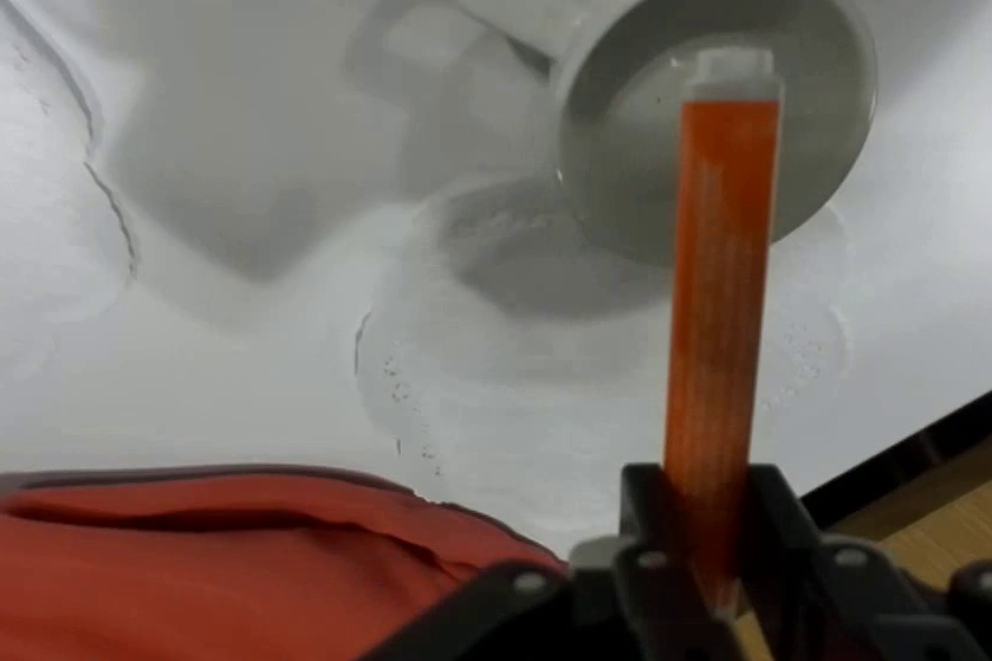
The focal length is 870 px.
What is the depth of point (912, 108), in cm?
35.3
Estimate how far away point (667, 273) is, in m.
0.398
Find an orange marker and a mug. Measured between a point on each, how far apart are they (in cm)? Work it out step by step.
Orange marker: at (731, 98), depth ~ 13.4 cm
Mug: at (621, 45), depth ~ 24.1 cm
Difference across the image ~ 5.6 cm
Depth difference = 24.1 - 13.4 = 10.7 cm
Distance = sqrt(difference across the image**2 + depth difference**2) = sqrt(5.6**2 + 10.7**2) = 12.1 cm
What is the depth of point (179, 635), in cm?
51.0
